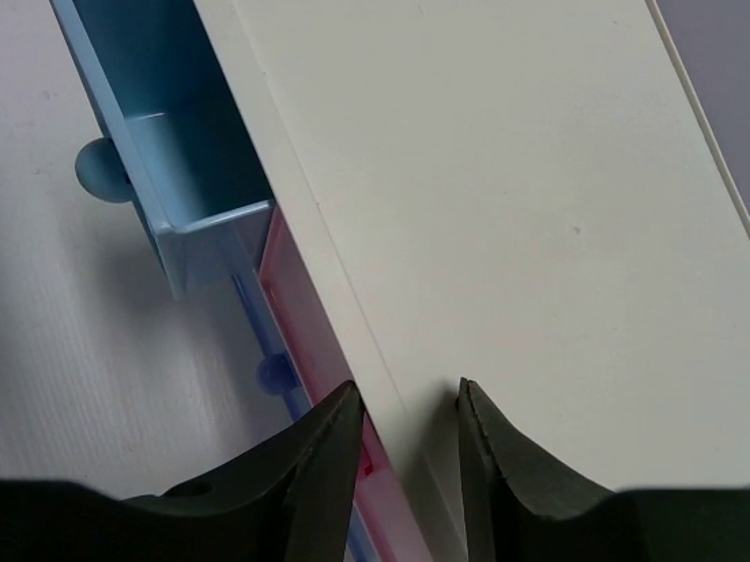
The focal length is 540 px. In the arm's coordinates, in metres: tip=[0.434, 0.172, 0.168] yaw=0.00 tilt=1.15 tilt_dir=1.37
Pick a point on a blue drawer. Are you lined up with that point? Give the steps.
Blue drawer: at (176, 155)
Where the gripper would land if lowered straight down: (409, 394)
Offset right in the picture ≈ -0.071 m
Offset up in the picture ≈ 0.091 m
Picture right, in the arm's axes = (cos(yaw), sin(yaw)) = (cos(0.00), sin(0.00)) = (1.000, 0.000)
Picture up, in the arm's axes = (-sin(yaw), cos(yaw)) = (0.000, 1.000)
Move = offset right · picture right + offset up · picture up = -0.071 · (1.000, 0.000) + 0.091 · (0.000, 1.000) = (-0.071, 0.091) m
New position = tip + move = (0.434, 0.172) + (-0.071, 0.091) = (0.363, 0.263) m
Length of the move = √((-0.071)² + 0.091²) = 0.115 m
Lined up (within 0.02 m)? 0.115 ≥ 0.02, so no
